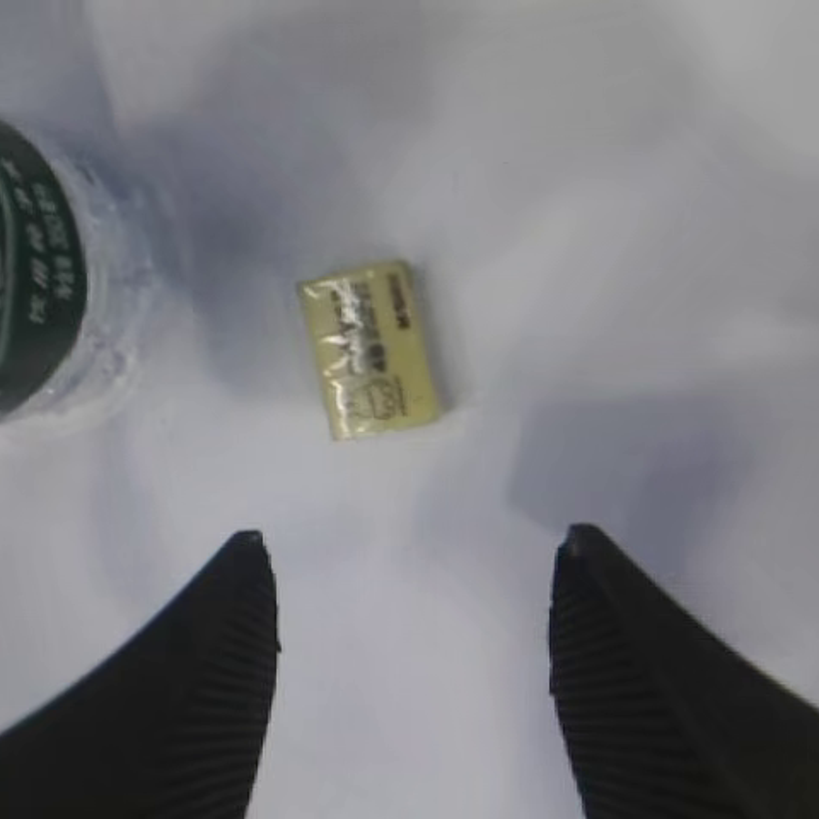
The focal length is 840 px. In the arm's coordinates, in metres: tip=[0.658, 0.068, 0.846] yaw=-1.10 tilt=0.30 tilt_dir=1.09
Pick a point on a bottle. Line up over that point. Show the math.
Bottle: pixel (11, 265)
Where the gripper would land: (447, 454)
Gap right in the image ≈ -0.062 m
Gap up in the image ≈ 0.041 m
Image right, in the arm's axes = (cos(yaw), sin(yaw)) = (cos(-1.10), sin(-1.10)) = (0.454, -0.891)
Image up, in the arm's axes = (-sin(yaw), cos(yaw)) = (0.891, 0.454)
Move = gap right × image right + gap up × image up = -0.062 × (0.454, -0.891) + 0.041 × (0.891, 0.454) = (0.008, 0.074) m
Target = tip + move = (0.658, 0.068) + (0.008, 0.074) = (0.666, 0.142) m
Length of the move = √(0.008² + 0.074²) = 0.074 m
Lined up to begin with (within 0.02 m)? 0.074 ≥ 0.02, so no
